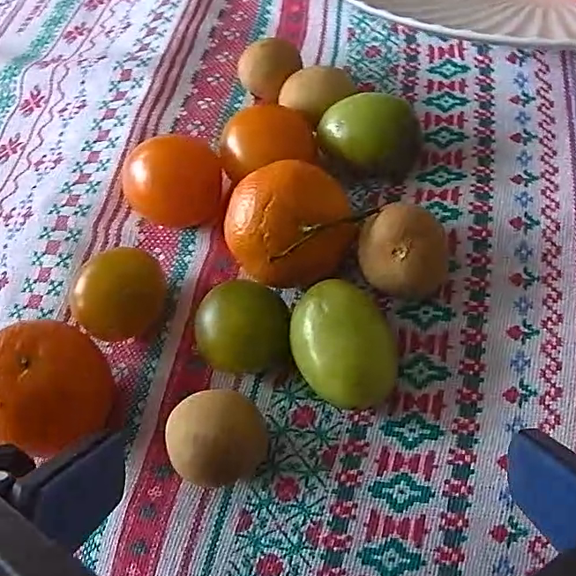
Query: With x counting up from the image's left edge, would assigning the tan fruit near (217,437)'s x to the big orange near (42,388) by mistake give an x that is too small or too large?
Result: too large
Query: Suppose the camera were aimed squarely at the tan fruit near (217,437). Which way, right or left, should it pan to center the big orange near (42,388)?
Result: left
